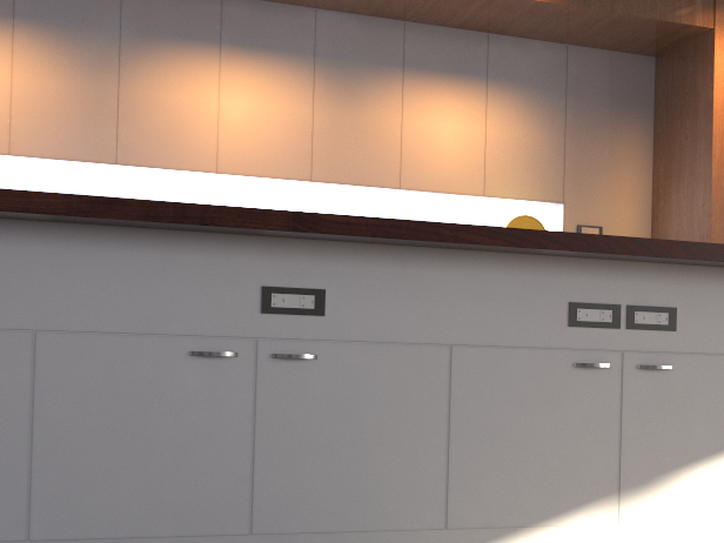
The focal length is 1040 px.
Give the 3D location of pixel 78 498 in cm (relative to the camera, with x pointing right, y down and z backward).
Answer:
(-66, 53, -241)

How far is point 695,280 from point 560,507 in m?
0.76

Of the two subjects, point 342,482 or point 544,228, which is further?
point 544,228

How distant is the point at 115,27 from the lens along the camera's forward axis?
5179 millimetres

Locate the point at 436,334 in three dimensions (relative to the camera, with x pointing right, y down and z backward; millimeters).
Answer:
(195, 165, -2709)

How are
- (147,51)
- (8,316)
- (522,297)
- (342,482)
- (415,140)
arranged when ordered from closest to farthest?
(8,316) → (342,482) → (522,297) → (147,51) → (415,140)

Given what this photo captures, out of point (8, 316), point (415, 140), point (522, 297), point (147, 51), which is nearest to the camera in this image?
point (8, 316)

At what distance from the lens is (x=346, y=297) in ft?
8.67

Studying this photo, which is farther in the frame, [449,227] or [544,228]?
[544,228]

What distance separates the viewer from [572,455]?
2801 mm

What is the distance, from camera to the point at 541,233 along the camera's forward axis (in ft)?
8.82

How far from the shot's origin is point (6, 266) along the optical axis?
2.40 meters

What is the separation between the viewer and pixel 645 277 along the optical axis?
9.55 ft

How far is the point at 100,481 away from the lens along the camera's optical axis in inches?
95.6

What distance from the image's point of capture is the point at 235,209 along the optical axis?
2.46 meters

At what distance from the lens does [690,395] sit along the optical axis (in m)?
2.93

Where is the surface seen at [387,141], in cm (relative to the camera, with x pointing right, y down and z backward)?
(13, -68, -556)

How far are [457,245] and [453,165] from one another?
3061mm

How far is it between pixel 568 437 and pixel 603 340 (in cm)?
29

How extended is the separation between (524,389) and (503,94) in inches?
130

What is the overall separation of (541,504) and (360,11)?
3419 millimetres

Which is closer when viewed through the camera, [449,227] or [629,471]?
[449,227]

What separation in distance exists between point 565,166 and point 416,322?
3406 mm
